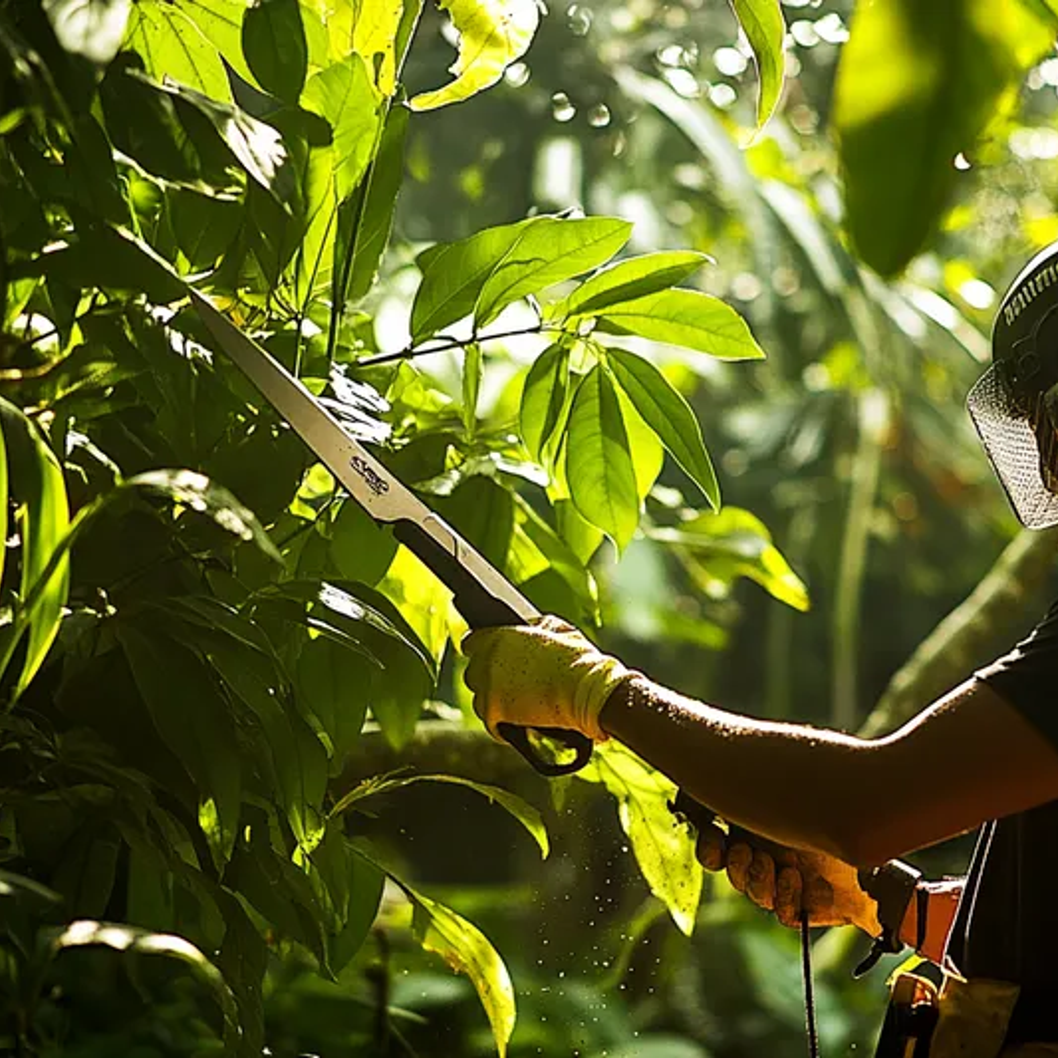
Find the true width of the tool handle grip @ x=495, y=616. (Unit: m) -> 0.04
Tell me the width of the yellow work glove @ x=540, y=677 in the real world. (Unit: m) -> 0.09
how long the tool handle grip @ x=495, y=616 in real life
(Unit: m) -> 0.25
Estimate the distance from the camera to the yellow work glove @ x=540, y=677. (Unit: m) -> 2.09
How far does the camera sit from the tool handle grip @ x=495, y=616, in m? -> 2.13
